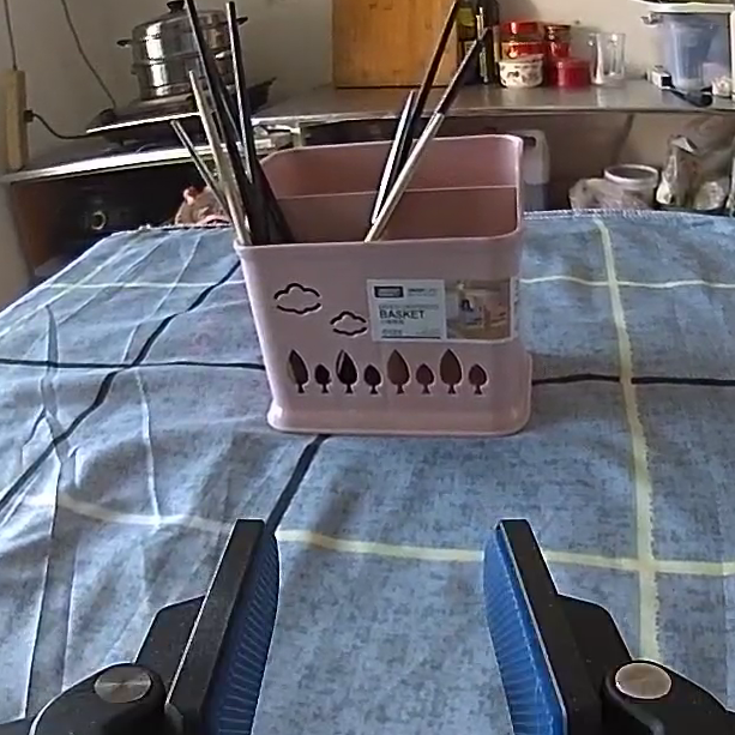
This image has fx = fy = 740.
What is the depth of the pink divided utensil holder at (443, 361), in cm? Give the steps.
Real size ≈ 14.0 cm
Edge pixels: (249, 295), (518, 283)
Apparent size = √((518 - 249)² + (295 - 283)²) = 269 px
Distance from the camera = focal length × real size / apparent size = 740 × 14.0 / 269 = 38.5 cm
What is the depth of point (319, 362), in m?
0.398
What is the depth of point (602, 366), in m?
0.434
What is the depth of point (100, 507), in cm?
36.1
